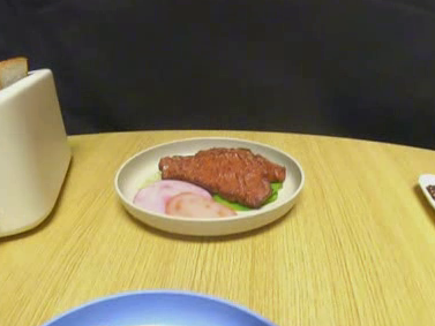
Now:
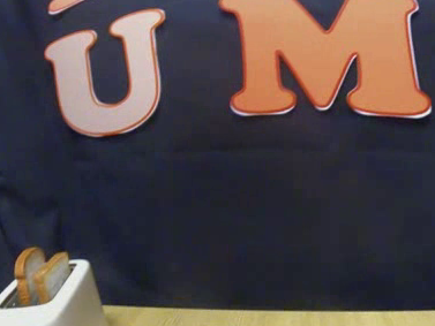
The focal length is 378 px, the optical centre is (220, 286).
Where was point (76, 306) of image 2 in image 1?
[34, 104]
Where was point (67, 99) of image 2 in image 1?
out of view
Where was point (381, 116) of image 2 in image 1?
out of view
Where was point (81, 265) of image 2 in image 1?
[40, 72]
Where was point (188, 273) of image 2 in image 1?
[157, 108]
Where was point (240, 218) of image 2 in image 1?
[223, 45]
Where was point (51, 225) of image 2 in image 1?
out of view
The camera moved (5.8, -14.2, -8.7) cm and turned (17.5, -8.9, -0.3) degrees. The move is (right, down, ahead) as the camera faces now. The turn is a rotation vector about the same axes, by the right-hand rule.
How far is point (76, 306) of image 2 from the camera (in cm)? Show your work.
In image 1: (34, 104)
Lens distortion: too large to triangulate
Depth by eye ≈ 48.3 cm
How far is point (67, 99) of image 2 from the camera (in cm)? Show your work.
In image 1: out of view, so can't triangulate
Depth by eye ≈ 67.0 cm
